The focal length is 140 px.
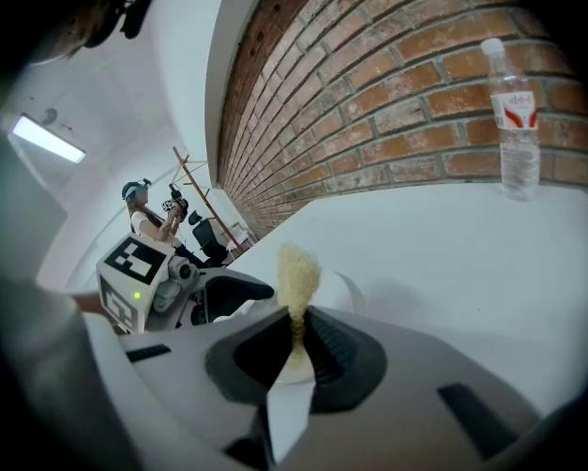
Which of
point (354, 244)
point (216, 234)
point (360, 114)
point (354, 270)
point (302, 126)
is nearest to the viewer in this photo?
point (354, 270)

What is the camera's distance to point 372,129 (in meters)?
0.257

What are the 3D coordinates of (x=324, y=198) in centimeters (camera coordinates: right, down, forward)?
(11.9, -14.7, 54.4)

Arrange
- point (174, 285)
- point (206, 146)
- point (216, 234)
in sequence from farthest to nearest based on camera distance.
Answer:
point (216, 234)
point (206, 146)
point (174, 285)

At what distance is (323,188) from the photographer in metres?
0.517

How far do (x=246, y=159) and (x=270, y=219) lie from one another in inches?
21.40

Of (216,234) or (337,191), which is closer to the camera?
(337,191)

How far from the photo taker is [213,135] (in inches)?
32.24

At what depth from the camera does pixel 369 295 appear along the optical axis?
136 mm

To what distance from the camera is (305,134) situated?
0.412 meters

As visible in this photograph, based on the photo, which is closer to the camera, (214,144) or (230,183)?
(214,144)

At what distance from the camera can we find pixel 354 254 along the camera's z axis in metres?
0.201

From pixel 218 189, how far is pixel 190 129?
54.67 inches

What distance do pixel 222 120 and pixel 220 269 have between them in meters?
1.062

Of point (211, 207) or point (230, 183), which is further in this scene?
point (230, 183)

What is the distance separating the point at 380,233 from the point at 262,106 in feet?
2.078

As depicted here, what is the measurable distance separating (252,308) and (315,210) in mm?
363

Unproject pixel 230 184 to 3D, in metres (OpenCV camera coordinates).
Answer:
(-0.812, -0.649, 1.663)

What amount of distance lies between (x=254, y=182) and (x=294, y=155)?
583 mm

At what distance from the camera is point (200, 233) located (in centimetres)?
207.3

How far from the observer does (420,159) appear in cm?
21.6

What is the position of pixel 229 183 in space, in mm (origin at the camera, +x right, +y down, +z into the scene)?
(-830, -666, 1670)

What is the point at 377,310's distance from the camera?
11.7cm
